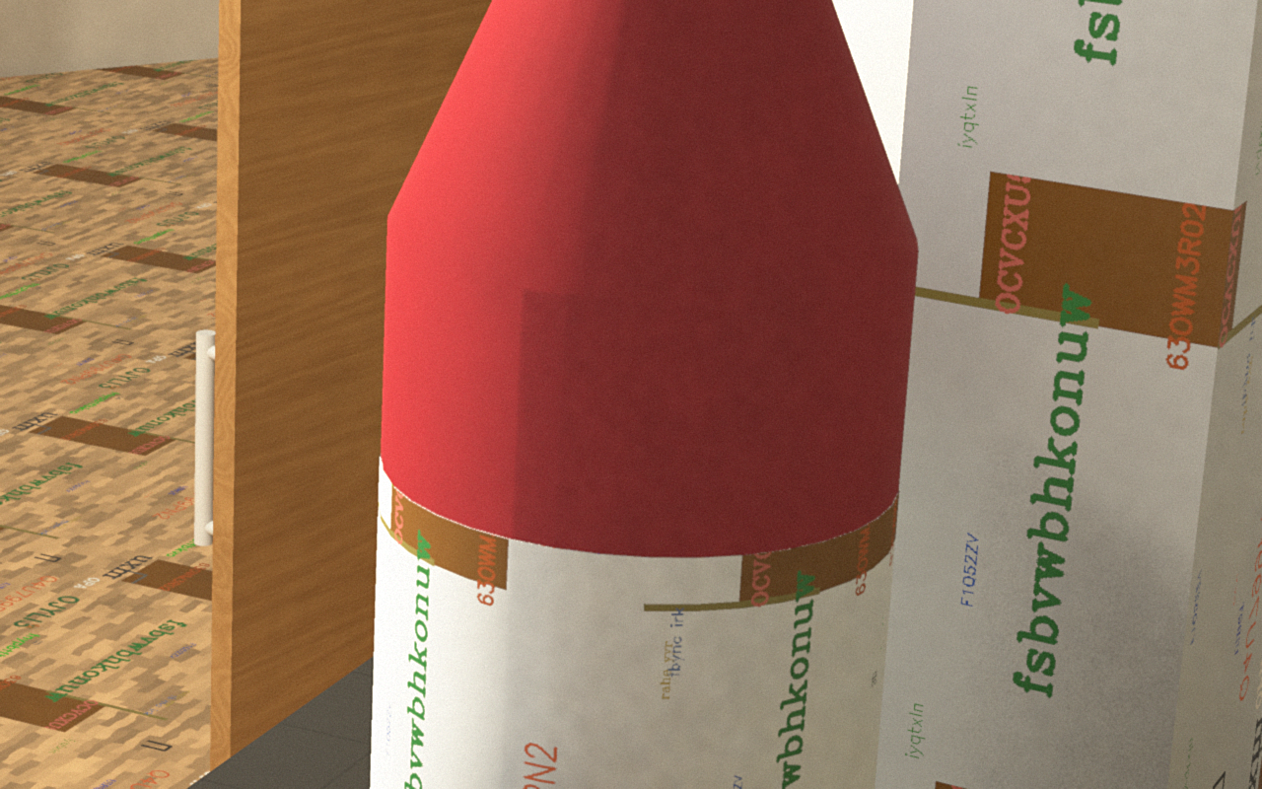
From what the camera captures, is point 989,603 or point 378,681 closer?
point 378,681

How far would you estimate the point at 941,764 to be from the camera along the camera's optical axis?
1.644ft

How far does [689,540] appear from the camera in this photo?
0.422 metres

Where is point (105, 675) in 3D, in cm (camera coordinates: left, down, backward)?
(38.4, 20.5, -228.2)

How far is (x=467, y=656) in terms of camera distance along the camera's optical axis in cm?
43.4

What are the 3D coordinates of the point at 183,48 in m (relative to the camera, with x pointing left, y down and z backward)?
(0.619, -0.479, -4.322)

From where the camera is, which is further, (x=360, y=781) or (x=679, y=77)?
(x=360, y=781)

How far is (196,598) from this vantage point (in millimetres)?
2434

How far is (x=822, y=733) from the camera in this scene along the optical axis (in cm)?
44.2

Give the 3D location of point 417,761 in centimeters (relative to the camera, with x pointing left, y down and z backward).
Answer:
(3.1, 5.3, -44.7)

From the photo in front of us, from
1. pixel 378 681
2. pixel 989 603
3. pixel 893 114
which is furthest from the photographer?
pixel 893 114

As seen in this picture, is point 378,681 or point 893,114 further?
point 893,114

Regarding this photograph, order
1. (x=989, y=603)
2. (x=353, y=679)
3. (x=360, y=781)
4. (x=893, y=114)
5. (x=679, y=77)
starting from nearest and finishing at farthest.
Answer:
(x=679, y=77) → (x=989, y=603) → (x=360, y=781) → (x=353, y=679) → (x=893, y=114)

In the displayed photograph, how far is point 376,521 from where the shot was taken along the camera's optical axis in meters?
1.783

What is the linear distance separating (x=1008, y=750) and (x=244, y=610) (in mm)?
1230

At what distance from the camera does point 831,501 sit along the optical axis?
1.412ft

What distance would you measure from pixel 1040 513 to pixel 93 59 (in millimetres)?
3871

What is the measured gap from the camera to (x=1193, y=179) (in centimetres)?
45.8

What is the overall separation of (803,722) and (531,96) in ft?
0.315

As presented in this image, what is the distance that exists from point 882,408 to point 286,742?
12.43 inches

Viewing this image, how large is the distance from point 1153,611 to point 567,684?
0.102 m

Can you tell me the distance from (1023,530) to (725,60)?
0.107 meters

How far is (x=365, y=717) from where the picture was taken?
2.410ft
